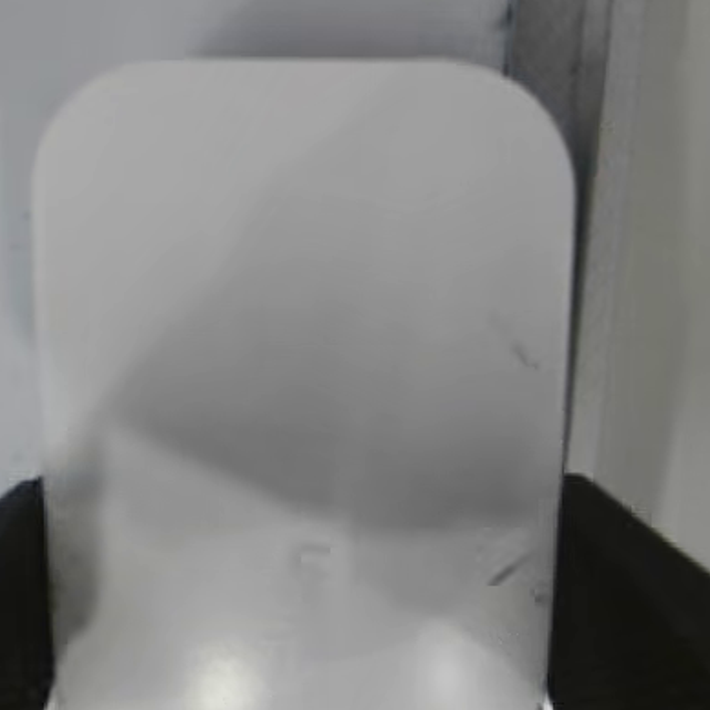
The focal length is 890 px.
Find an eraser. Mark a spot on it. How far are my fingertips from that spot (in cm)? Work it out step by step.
Where the fingertips would meet: pixel (296, 536), depth ≈ 12.1 cm
Eraser: pixel (303, 437), depth ≈ 10.3 cm
Forward = object depth - fingertip depth = 10.3 - 12.1 = -1.8 cm
Right of the fingertips ≈ 0.1 cm
Down from the fingertips ≈ -1.5 cm
Total distance = sqrt(forward^2 + right^2 + down^2) = sqrt((-1.8)^2 + 0.1^2 + (-1.5)^2) = 2.3 cm
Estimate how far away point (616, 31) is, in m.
0.125
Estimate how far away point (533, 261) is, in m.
0.101
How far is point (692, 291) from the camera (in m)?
0.135
